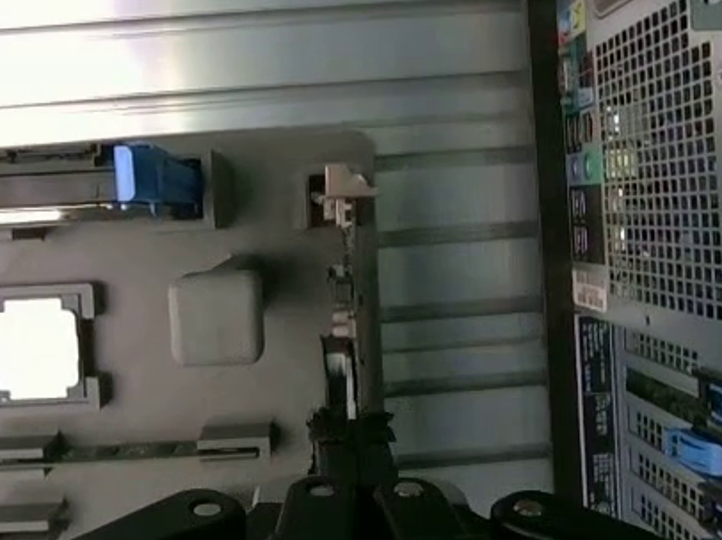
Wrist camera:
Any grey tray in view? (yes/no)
yes

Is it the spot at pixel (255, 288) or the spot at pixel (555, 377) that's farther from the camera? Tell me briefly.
Looks like the spot at pixel (555, 377).

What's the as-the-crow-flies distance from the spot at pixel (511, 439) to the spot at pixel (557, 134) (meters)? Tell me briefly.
approx 0.16 meters

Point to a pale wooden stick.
I don't see any pale wooden stick in this image.

